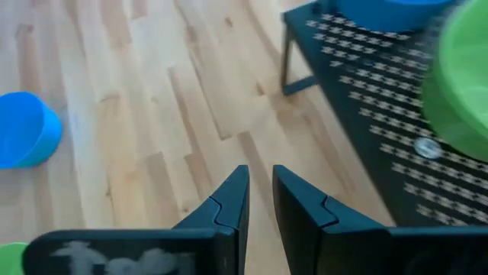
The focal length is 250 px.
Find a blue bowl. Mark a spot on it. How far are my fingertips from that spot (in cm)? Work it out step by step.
Where the fingertips would meet: at (266, 178), depth ≈ 10.9 cm
Blue bowl: at (31, 126), depth ≈ 40.1 cm
Forward = object depth - fingertip depth = 40.1 - 10.9 = 29.2 cm
Right of the fingertips ≈ -35.4 cm
Down from the fingertips ≈ -3.4 cm
Straight-line distance = sqrt(forward^2 + right^2 + down^2) = sqrt(29.2^2 + (-35.4)^2 + (-3.4)^2) = 46.0 cm
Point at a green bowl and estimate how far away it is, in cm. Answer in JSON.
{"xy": [454, 88], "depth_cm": 14.5}
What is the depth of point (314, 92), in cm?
37.0
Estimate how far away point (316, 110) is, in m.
0.361
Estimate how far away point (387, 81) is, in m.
0.201
